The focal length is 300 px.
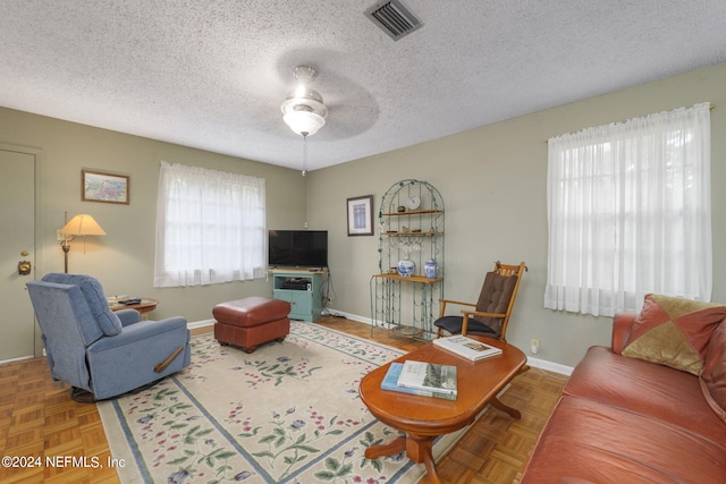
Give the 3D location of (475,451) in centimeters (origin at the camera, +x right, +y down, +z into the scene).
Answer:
(66, 123, 175)

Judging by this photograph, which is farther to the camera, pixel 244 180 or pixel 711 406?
pixel 244 180

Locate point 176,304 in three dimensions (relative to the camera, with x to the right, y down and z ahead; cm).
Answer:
(-250, 84, 400)

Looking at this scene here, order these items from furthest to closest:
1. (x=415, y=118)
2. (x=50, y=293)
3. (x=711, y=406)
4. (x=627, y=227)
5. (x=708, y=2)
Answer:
1. (x=415, y=118)
2. (x=627, y=227)
3. (x=50, y=293)
4. (x=708, y=2)
5. (x=711, y=406)

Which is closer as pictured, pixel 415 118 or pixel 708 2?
pixel 708 2

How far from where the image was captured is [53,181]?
3.19m

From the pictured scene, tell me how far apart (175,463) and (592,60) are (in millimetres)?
3708

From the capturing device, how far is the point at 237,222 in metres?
4.60

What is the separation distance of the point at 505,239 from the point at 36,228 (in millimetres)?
4918

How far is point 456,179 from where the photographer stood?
3.60 m

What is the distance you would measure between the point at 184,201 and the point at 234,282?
1373 mm

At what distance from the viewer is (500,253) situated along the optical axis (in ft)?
10.6

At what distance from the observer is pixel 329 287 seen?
5148 millimetres

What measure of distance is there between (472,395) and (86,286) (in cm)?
260

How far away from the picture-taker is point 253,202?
4.77 metres

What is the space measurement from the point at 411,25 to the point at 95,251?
3982 millimetres

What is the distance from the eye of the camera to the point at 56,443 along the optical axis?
1782 mm

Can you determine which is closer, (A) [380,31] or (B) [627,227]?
(A) [380,31]

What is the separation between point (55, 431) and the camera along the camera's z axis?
1.90 m

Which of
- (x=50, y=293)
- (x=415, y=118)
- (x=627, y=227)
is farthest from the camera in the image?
(x=415, y=118)

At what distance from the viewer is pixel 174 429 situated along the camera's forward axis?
1927 millimetres

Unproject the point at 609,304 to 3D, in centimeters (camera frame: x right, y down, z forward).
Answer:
(213, 54, 258)

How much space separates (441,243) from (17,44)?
3.96m
